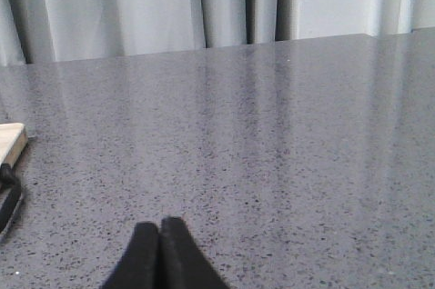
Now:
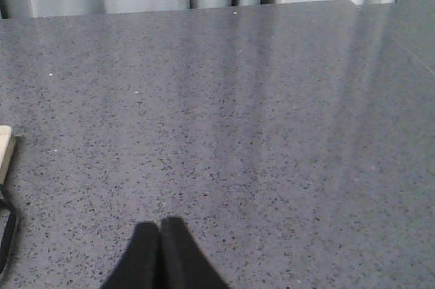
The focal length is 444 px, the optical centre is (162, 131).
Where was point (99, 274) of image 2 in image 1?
[107, 234]
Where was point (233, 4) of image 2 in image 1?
[248, 42]
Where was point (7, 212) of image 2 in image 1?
[13, 190]
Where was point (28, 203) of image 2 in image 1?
[36, 183]
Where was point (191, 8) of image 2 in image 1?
[207, 47]
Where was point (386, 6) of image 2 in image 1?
[403, 36]
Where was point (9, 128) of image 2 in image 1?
[22, 125]
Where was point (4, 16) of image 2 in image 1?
[27, 62]
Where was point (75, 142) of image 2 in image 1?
[89, 138]
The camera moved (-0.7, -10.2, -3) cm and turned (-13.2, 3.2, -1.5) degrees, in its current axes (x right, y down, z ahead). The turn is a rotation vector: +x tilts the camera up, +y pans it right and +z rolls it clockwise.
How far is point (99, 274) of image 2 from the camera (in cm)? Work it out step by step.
Same point in image 1: (107, 234)
Lens distortion: small
With the camera's turn undone = (107, 234) rotated by (13.2, -3.2, 1.5) degrees = (82, 129)
Parallax in y = 129 - 274 = -145 px
Pixels from centre = 129 - 131 = -2 px
Depth = (focal length * move down - pixels from centre * move ahead) / parallax = (444 * (-10.2) - (-2) * (-3)) / (-145) = (-4528.8 - 6) / (-145) = -4534.8 / (-145) = 31.3 cm
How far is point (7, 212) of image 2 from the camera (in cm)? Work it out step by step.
Same point in image 1: (13, 190)
Lens distortion: small
With the camera's turn undone = (13, 190) rotated by (13.2, -3.2, 1.5) degrees = (-15, 83)
Parallax in y = 83 - 212 = -129 px
Pixels from centre = 83 - 131 = -48 px
Depth = (focal length * move down - pixels from centre * move ahead) / parallax = (444 * (-10.2) - (-48) * (-3)) / (-129) = (-4528.8 - 144) / (-129) = -4672.8 / (-129) = 36.2 cm
